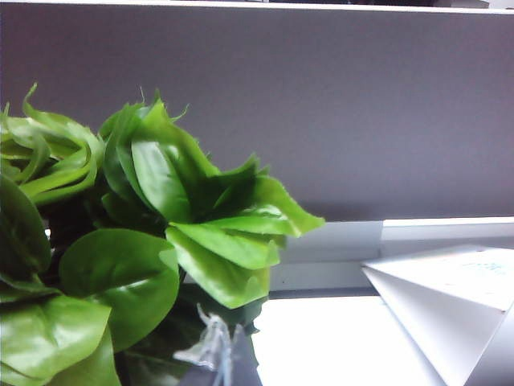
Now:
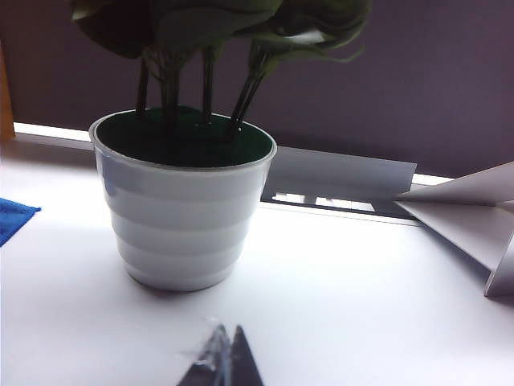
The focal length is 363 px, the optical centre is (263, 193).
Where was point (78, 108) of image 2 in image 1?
hidden
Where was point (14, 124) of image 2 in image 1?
out of view
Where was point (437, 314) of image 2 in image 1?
out of view
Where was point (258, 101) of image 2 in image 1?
hidden
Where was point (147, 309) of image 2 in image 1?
out of view
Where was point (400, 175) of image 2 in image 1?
[366, 235]
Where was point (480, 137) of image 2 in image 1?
[450, 183]
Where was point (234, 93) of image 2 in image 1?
hidden
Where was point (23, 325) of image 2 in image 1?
out of view
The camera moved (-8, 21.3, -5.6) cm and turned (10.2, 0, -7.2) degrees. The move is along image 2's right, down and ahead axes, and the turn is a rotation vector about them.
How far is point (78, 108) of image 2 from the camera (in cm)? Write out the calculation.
In image 1: hidden, so can't triangulate
Depth ≈ 60.9 cm
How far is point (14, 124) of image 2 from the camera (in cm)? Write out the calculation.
In image 1: out of view, so can't triangulate
Depth ≈ 62.0 cm
